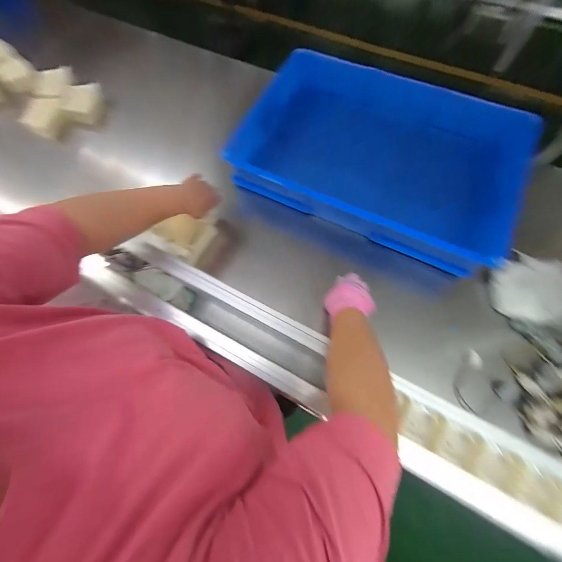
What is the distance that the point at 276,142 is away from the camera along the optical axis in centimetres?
67.5

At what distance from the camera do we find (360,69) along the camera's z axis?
648 millimetres

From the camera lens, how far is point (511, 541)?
1.029 m

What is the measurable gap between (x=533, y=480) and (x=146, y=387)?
47.6 centimetres

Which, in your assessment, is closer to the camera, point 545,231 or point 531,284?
point 531,284

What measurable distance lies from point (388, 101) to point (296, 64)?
0.806 ft

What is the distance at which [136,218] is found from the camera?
406 millimetres

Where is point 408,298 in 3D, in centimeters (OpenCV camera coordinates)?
(33.6, 4.7, 67.5)

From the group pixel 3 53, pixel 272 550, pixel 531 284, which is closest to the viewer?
pixel 272 550

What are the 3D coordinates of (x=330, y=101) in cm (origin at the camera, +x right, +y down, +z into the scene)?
(12.6, -45.7, 65.3)

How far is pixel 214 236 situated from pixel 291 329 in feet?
1.033

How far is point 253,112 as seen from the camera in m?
0.639

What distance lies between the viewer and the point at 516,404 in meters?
0.486

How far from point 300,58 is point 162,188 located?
0.494 m

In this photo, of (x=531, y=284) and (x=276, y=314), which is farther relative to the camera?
(x=531, y=284)

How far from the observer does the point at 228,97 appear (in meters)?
1.009

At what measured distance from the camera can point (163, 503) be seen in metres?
0.155

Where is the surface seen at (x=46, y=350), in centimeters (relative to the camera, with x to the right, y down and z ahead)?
(-19.2, 5.7, 21.0)

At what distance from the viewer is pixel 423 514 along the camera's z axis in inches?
49.43

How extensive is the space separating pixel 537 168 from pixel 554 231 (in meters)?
0.255

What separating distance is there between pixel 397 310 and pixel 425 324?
72mm

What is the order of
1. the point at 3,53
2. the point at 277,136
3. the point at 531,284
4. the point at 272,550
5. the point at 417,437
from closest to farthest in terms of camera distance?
the point at 272,550
the point at 417,437
the point at 531,284
the point at 277,136
the point at 3,53

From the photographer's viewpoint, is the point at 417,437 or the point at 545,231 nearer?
the point at 417,437
